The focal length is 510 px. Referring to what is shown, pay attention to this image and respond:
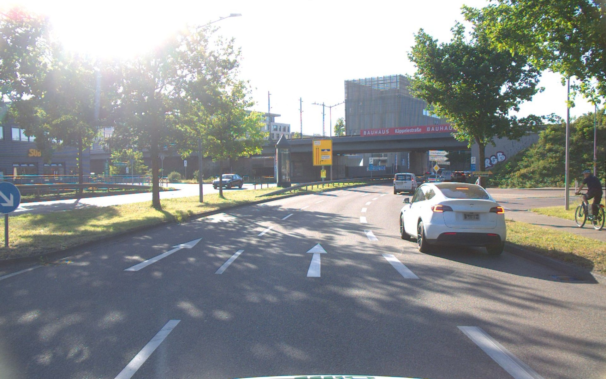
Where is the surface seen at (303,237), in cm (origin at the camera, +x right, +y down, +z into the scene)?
(-13, 143, 1492)

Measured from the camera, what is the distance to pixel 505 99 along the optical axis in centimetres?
1779

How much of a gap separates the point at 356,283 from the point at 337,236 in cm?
703

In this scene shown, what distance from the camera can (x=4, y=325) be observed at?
5.47 metres

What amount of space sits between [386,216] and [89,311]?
18707mm

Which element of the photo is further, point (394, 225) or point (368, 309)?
point (394, 225)

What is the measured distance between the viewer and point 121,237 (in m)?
12.9

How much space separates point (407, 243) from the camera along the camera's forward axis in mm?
14103

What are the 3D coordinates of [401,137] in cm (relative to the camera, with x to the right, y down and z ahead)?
(1378, -685, 7469)

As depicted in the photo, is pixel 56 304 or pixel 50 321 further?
pixel 56 304

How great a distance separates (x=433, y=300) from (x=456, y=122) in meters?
14.3

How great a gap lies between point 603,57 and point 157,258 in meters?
9.55

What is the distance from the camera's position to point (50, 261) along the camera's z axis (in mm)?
9471

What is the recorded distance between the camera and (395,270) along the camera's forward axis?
31.0ft

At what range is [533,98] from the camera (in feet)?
69.0

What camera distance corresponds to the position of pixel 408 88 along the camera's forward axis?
73.5 feet

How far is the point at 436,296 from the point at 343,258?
144 inches

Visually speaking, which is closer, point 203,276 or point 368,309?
point 368,309

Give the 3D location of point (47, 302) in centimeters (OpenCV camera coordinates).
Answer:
(-335, 142, 656)

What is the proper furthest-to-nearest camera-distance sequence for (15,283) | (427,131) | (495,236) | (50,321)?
(427,131) → (495,236) → (15,283) → (50,321)

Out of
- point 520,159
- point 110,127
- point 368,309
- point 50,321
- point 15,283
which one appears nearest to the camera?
point 50,321

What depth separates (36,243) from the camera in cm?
1083

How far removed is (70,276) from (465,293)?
20.3 ft
